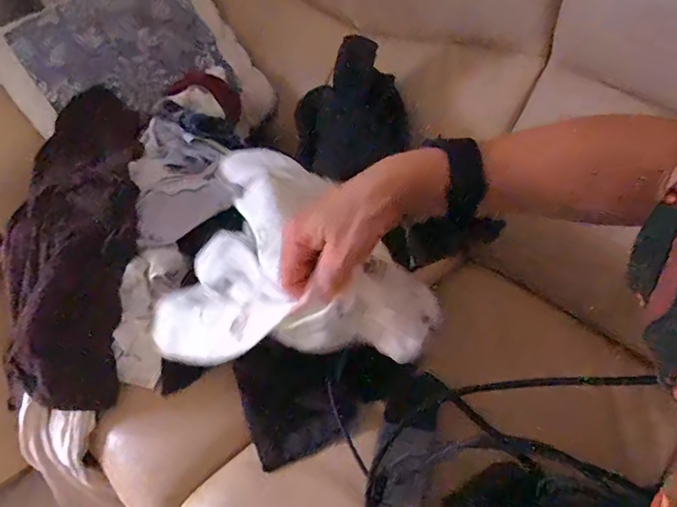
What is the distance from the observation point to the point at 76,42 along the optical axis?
815mm

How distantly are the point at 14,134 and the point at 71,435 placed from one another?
615 mm

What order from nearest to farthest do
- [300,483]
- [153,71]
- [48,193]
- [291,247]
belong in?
[291,247] < [300,483] < [48,193] < [153,71]

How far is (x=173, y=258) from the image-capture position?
2.023 ft

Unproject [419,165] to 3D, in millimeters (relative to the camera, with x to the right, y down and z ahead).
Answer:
(57, -62, 329)

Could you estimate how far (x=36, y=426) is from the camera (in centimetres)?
57.4

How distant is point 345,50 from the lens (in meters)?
0.64

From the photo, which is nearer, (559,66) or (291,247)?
(291,247)

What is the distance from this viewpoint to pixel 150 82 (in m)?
0.83

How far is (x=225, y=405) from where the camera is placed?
0.55 meters

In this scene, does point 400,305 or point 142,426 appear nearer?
point 400,305

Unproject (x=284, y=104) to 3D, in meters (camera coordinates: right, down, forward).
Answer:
(-0.102, -0.283, 0.887)

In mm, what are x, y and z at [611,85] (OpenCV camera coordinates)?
(322, -199, 554)

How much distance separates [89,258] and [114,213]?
6.4 centimetres

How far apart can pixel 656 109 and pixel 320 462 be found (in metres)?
0.55

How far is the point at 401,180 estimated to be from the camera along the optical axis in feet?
1.09

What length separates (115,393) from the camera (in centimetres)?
58.1

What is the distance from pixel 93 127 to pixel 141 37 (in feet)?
0.72

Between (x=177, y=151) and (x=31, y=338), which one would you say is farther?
(x=177, y=151)

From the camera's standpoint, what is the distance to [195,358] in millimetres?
494

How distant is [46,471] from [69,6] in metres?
0.76

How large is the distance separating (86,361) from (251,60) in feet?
1.98

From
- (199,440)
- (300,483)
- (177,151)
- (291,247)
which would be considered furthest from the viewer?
(177,151)
